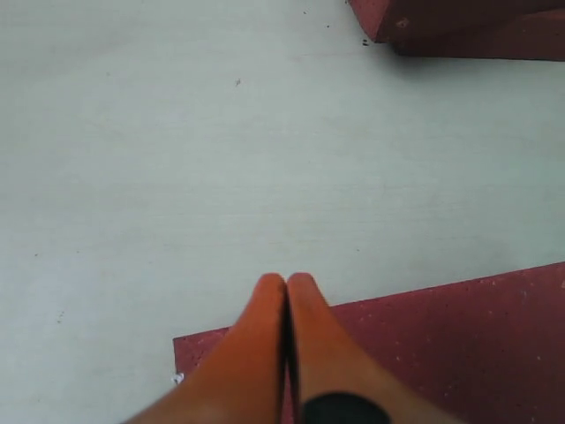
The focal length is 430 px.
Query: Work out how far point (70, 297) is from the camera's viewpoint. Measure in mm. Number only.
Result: 258
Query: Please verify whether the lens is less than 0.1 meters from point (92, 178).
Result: No
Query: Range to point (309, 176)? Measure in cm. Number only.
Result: 31.4
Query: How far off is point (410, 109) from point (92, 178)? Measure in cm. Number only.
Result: 24.3
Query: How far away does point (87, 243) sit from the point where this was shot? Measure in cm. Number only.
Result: 27.2
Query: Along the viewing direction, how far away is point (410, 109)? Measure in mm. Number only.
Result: 351
